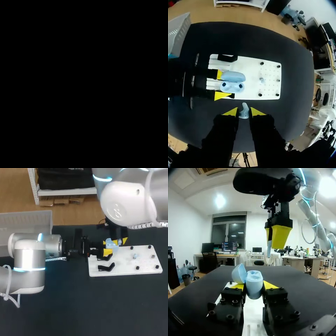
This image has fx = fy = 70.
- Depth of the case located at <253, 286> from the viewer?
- 8 centimeters from the camera.
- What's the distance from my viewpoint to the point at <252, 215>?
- Around 269 centimeters.
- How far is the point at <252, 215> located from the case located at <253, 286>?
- They're about 302 centimeters apart.
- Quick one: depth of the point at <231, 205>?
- The point at <231, 205> sits about 216 centimeters away.
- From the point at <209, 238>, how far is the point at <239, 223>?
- I'd say 143 centimeters.
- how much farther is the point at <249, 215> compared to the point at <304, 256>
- Something like 134 centimeters.
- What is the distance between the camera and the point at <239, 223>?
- I'd estimate 279 centimeters.
